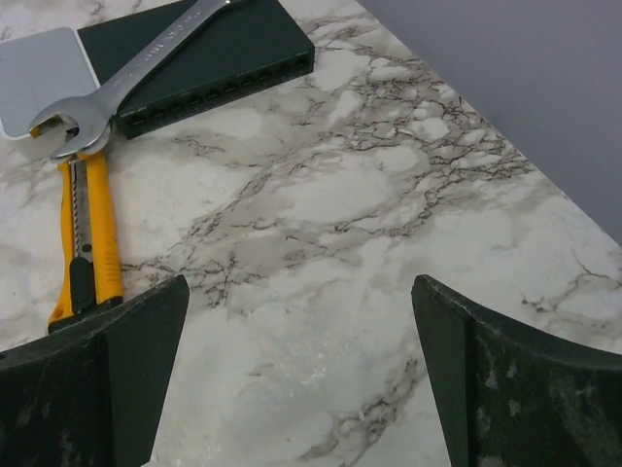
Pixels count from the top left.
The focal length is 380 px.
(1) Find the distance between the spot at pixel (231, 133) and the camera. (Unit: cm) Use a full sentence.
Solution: In this image, the depth of the spot at pixel (231, 133) is roughly 29 cm.
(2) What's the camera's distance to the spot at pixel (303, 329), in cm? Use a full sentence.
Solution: Seen from the camera, the spot at pixel (303, 329) lies at a depth of 23 cm.
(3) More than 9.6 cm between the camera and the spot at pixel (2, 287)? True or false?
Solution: true
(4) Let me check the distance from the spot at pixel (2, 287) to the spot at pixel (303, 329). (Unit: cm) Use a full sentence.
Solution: The vector from the spot at pixel (2, 287) to the spot at pixel (303, 329) has a length of 18 cm.
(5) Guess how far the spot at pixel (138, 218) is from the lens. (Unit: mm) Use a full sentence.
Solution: Along the camera's viewing axis, the spot at pixel (138, 218) is 251 mm out.
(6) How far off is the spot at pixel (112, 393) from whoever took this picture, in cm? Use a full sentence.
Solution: The spot at pixel (112, 393) is at a depth of 10 cm.
